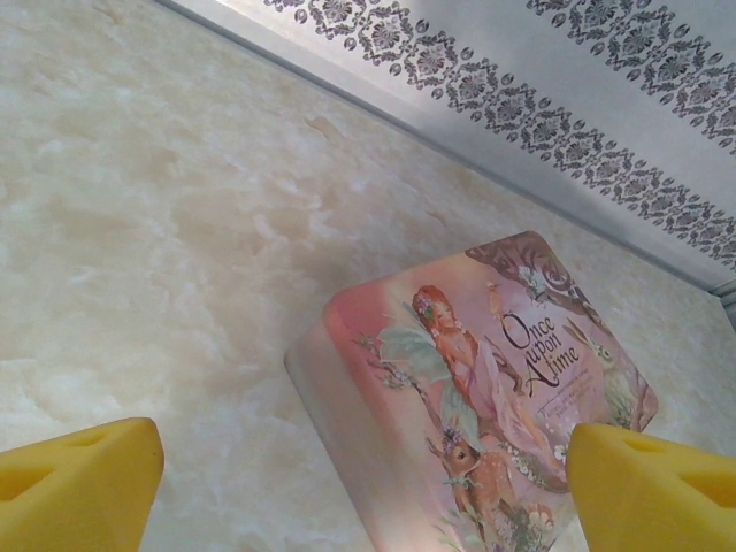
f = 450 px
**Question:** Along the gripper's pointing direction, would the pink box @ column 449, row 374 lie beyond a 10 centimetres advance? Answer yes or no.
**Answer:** yes

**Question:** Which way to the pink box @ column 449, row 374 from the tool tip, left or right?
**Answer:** The lateral correction needed for the pink box @ column 449, row 374 is to the right.

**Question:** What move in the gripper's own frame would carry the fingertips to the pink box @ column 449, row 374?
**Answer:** In the end effector's own frame, reaching the pink box @ column 449, row 374 takes a move of 5.1 centimetres to the right, 9.8 centimetres down and 15.0 centimetres forward.

